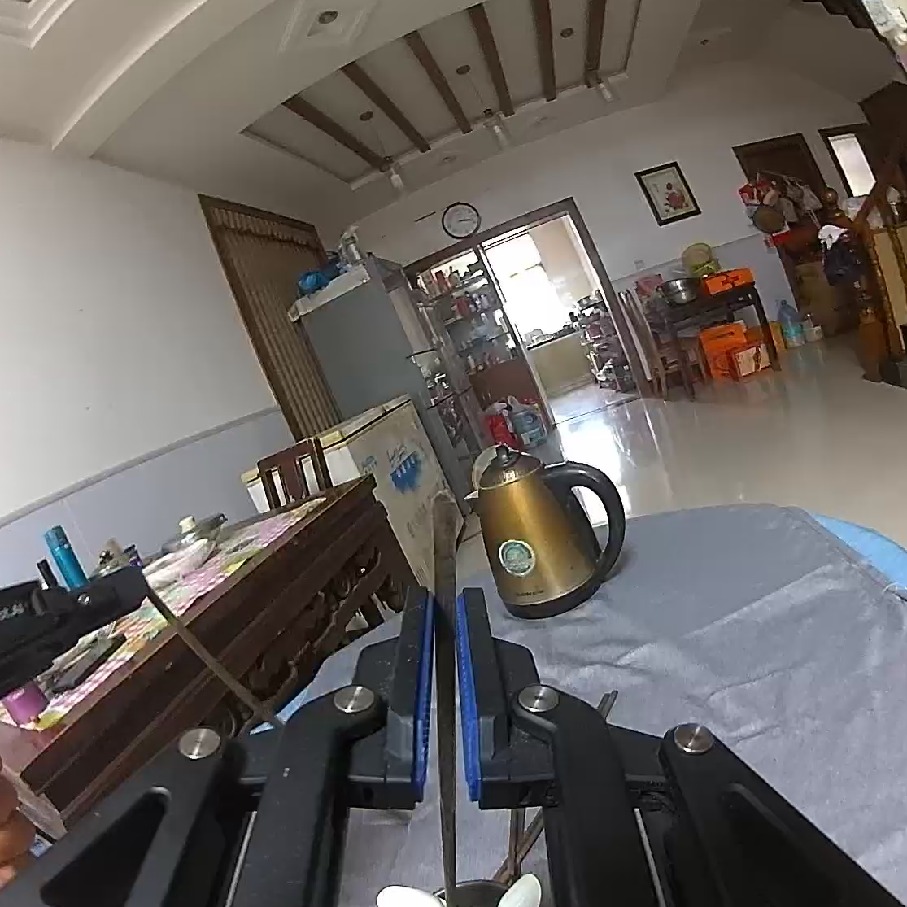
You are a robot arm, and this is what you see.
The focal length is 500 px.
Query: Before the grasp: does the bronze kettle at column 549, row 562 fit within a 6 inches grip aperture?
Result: no
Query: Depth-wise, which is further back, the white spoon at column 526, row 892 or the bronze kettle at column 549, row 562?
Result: Of the pair the white spoon at column 526, row 892 and the bronze kettle at column 549, row 562, the one farther out is the bronze kettle.
